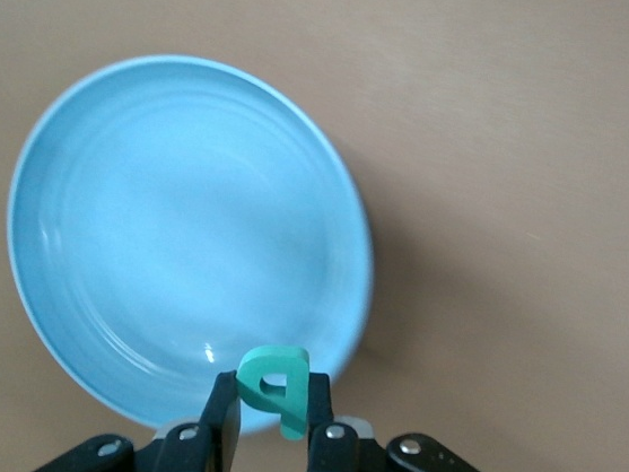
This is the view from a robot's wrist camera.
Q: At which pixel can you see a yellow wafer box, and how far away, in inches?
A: I don't see the yellow wafer box anywhere in the frame.
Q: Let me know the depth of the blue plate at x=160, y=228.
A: ~9.4 inches.
